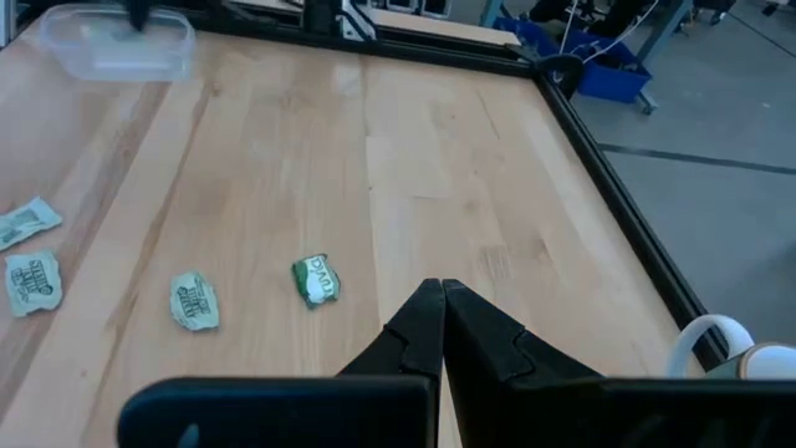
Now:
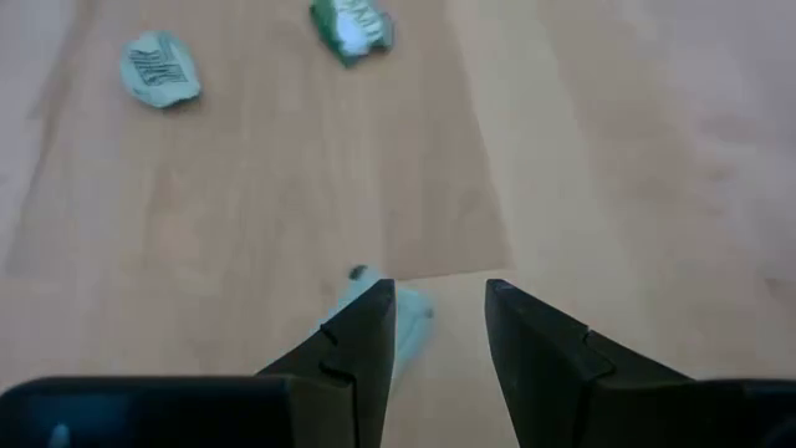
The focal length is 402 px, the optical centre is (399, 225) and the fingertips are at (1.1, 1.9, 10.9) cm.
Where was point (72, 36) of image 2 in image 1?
[139, 270]
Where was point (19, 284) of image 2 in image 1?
out of view
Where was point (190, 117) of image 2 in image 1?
[210, 338]
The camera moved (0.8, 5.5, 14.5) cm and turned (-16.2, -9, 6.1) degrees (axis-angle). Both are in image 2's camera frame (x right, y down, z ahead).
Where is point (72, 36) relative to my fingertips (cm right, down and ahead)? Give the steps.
In image 1: (139, 270)
Lens distortion: small
With the camera's turn undone = (139, 270) rotated by (16.2, 9, -6.1) degrees = (221, 179)
Parallax in x = 221 - 72 = 149 px
Pixels from centre = 221 - 399 = -178 px
Depth = (focal length · move right - pixels from centre · move ahead) / parallax = (402 · 0.8 - (-178) · 14.5) / 149 = (321.6 - (-2581)) / 149 = 2902.6 / 149 = 19.5 cm
Right of the camera ≈ -16.1 cm
Down from the camera ≈ -9.3 cm
Offset = (right, down, depth) - fingertips = (-16.1, -9.3, 19.5) - (1.1, 1.9, 10.9) = (-17.2, -11.2, 8.6) cm
Between the fingers? no
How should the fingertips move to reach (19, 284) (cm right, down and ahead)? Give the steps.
In image 1: out of view, so can't triangulate
Depth by eye ≈ 14.3 cm
Right of the camera ≈ -13.7 cm
Down from the camera ≈ 2.1 cm
Offset = (right, down, depth) - fingertips = (-13.7, 2.1, 14.3) - (1.1, 1.9, 10.9) = (-14.8, 0.2, 3.4) cm
Between the fingers? no
